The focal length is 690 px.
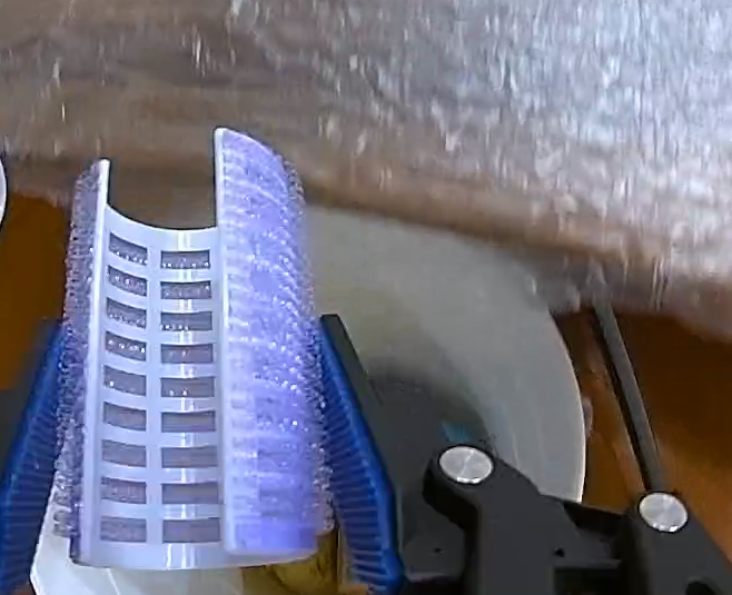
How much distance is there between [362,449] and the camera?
0.09m

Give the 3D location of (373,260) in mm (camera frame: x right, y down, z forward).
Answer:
(2, -8, 158)

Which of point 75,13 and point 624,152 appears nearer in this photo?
point 624,152

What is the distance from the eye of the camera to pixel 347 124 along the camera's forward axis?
165 mm

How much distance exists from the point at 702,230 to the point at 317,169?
3.60 inches

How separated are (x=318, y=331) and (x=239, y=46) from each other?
0.10m

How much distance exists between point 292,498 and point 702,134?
119 mm

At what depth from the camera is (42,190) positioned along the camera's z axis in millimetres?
192

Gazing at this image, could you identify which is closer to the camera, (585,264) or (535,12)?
(585,264)

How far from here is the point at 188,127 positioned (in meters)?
0.18

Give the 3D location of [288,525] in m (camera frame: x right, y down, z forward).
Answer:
(-0.010, 0.034, 0.096)

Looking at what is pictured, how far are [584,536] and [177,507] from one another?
0.180ft

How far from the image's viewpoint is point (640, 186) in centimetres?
14.2

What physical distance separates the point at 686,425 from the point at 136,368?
0.94m

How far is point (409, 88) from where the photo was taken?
165mm

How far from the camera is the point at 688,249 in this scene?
13.5cm

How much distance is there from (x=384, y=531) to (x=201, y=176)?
4.59 inches

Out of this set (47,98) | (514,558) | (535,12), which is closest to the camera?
(514,558)

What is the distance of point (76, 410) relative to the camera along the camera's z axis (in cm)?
9.3

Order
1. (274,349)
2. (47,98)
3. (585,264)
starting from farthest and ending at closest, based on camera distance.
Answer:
(47,98) → (585,264) → (274,349)

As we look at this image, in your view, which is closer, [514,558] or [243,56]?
[514,558]

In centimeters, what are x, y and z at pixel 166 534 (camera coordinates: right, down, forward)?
(-2.6, 3.4, 8.8)

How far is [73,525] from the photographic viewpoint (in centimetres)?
8.4
